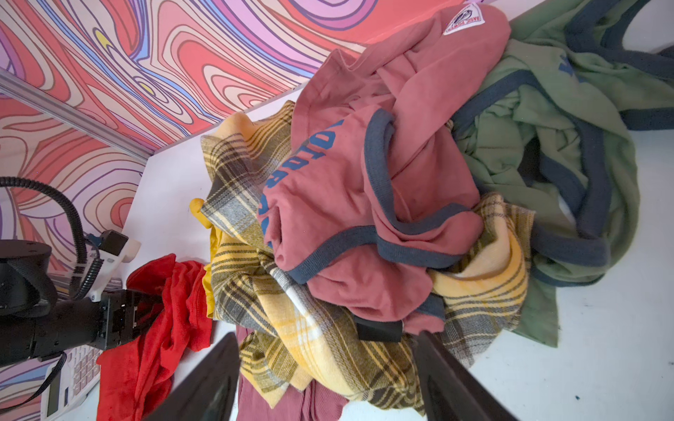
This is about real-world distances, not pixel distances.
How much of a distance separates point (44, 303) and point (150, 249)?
0.967ft

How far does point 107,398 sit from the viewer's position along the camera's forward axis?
361 mm

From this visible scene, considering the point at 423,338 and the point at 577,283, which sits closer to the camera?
the point at 423,338

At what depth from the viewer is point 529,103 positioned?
22.3cm

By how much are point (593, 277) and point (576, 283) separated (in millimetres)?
11

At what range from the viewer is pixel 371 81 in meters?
0.316

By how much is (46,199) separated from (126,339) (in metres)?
0.538

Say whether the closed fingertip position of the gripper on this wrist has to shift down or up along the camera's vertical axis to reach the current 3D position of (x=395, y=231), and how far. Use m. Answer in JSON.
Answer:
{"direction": "up", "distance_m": 0.034}

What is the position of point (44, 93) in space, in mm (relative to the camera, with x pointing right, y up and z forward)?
(-706, 279, 596)

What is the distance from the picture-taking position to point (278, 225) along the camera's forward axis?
0.200 meters

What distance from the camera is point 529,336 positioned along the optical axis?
0.632 ft

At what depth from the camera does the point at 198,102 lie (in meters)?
0.585

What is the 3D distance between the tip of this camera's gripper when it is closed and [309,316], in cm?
10.6

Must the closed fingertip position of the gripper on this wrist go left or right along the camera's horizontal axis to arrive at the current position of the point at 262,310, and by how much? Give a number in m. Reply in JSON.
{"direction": "left", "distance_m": 0.055}

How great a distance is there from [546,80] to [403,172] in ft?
0.486

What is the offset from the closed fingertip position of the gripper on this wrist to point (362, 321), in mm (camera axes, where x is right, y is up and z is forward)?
(32, -33, 94)

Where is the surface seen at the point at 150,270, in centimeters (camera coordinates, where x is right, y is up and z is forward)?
(-30.0, -9.8, 41.0)

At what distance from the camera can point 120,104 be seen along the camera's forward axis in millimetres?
615

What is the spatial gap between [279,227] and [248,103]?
470mm

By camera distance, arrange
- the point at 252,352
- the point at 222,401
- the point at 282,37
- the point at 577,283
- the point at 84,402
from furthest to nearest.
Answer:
1. the point at 84,402
2. the point at 282,37
3. the point at 252,352
4. the point at 577,283
5. the point at 222,401

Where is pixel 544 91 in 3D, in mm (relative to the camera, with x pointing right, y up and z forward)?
(206, 103, 219)

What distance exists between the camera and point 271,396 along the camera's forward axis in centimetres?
22.4

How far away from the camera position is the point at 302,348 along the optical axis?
0.199 metres

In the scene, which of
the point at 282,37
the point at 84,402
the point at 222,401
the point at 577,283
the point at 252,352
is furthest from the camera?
the point at 84,402

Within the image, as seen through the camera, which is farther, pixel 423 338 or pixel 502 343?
pixel 502 343

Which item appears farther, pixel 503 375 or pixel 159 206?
pixel 159 206

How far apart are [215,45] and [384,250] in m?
0.491
